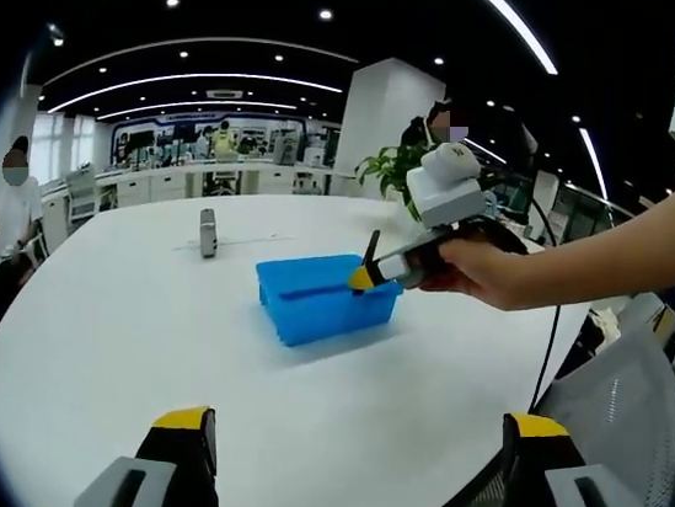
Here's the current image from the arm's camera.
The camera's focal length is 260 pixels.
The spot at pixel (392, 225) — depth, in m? 0.853 m.
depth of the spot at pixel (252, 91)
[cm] 424.0 cm.
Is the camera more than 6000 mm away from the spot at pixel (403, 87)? Nope.
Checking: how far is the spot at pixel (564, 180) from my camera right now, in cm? 360.6 cm.
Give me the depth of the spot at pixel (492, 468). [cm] 13.9 cm.
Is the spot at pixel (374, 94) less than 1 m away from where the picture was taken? Nope.
